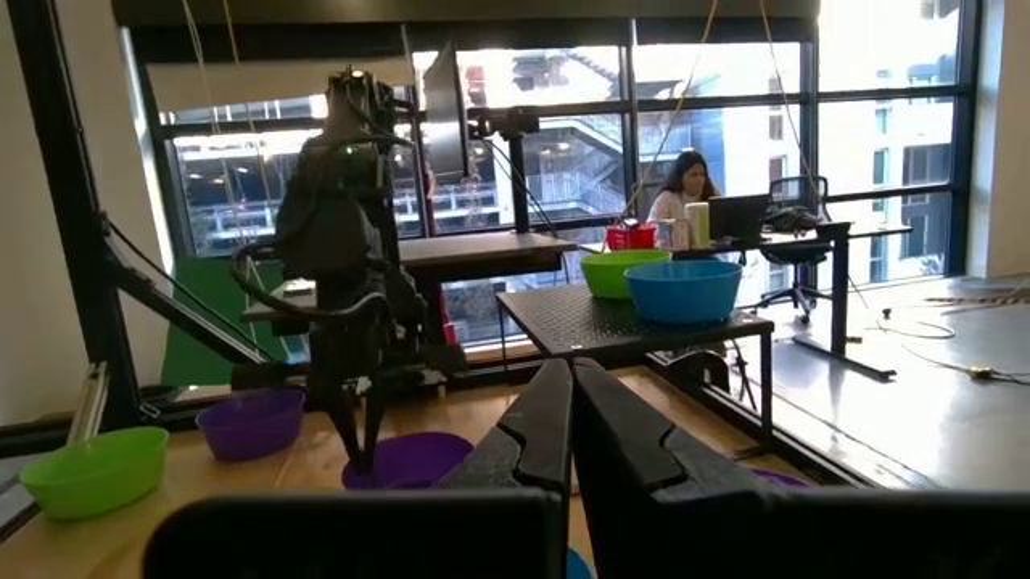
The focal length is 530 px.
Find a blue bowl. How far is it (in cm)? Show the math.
Location: (681, 290)
Opposite edges: (630, 292), (736, 292)
Size in the image = 736 − 630 = 106 px
True size ≈ 10.0 cm
Distance from the camera = focal length × true size / size in the image = 530 × 10.0 / 106 = 50.0 cm
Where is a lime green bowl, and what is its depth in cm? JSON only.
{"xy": [113, 480], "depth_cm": 51.0}
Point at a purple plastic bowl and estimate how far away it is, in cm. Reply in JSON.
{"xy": [259, 436], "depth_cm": 59.6}
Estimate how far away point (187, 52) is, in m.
3.06
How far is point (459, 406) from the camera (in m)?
0.71
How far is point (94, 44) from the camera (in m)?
2.90
